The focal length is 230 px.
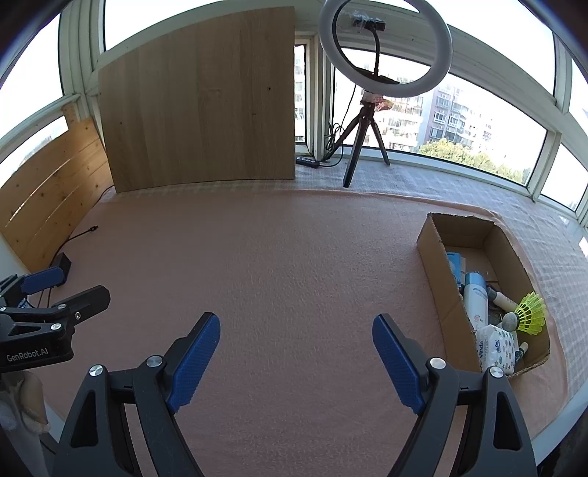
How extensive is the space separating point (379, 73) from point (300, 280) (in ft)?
1.410

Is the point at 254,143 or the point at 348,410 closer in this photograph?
the point at 348,410

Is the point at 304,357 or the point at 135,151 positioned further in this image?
the point at 135,151

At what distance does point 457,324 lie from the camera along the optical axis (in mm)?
203

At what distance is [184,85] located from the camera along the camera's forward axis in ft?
1.153

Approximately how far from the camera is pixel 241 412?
191 millimetres

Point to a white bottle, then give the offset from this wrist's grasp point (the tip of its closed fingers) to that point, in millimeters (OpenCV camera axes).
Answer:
(476, 299), offset (240, 23, 97)

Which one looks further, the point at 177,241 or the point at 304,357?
the point at 177,241

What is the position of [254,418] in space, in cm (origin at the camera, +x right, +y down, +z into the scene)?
(-4.2, 16.9, 18.7)

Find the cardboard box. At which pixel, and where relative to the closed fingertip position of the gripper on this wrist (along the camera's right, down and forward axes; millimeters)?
[437, 290], offset (193, 12, 134)

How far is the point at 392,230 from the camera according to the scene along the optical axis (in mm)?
367

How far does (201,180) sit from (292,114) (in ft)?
0.868

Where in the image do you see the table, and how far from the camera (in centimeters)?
(294, 257), 33.3 centimeters

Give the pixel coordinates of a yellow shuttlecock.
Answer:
(531,314)

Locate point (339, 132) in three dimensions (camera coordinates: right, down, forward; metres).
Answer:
(0.106, -0.293, 0.479)

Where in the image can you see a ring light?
(384,48)

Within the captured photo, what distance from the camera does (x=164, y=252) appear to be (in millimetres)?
347

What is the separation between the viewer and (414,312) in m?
0.264

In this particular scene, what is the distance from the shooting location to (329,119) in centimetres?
47.9

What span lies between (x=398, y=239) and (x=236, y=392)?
1.073 feet

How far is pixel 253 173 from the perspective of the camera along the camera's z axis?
0.485 m

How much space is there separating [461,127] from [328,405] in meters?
0.770
